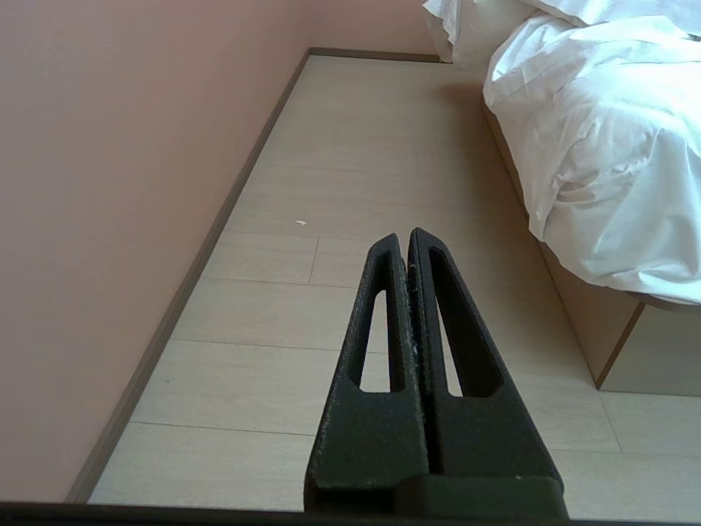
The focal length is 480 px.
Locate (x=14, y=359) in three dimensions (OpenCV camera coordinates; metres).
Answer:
(-0.396, 0.113, 0.564)

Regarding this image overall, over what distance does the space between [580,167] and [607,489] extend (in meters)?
0.528

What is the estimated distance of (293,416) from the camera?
2.808 feet

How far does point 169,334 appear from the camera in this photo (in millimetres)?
989

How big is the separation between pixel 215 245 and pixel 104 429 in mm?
559

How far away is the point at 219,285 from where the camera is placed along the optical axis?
1.125 metres

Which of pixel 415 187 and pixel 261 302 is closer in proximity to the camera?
pixel 261 302

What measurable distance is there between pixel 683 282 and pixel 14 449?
90.5 centimetres

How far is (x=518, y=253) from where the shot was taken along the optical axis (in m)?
1.248

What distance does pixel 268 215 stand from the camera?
1356mm

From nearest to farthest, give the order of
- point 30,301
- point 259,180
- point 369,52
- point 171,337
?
1. point 30,301
2. point 171,337
3. point 259,180
4. point 369,52

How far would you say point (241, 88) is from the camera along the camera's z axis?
1.390 m

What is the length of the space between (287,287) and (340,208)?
367 mm

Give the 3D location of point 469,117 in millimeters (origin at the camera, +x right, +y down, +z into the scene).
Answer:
(497, -610, 1976)

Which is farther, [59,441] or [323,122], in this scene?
[323,122]

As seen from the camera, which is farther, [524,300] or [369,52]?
[369,52]

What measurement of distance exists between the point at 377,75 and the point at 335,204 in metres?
1.227

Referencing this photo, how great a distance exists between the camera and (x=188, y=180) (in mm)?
1048

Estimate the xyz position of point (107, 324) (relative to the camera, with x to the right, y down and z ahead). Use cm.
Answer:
(-38.8, 9.9, 76.4)

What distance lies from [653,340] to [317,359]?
61.8cm

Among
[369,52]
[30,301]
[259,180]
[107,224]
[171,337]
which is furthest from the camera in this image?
[369,52]

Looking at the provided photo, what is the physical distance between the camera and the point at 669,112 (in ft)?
1.912

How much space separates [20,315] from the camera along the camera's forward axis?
0.567m
